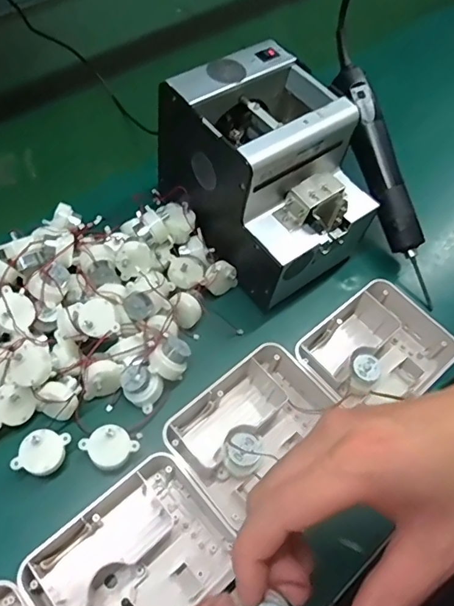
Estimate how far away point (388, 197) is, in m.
0.48
